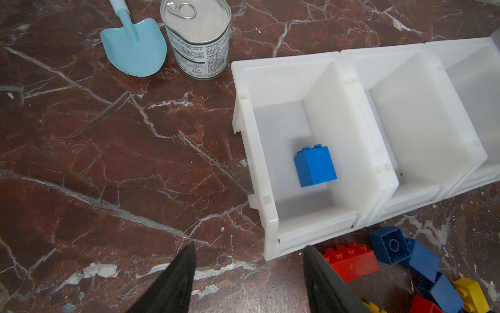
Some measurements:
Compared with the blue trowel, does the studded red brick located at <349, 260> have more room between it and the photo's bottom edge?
no
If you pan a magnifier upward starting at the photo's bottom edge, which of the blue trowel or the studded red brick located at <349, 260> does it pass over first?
the studded red brick
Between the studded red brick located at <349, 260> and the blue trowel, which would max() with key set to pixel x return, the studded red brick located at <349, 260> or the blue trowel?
the studded red brick
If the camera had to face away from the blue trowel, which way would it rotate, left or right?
right
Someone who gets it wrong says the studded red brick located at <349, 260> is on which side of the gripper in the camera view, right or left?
left
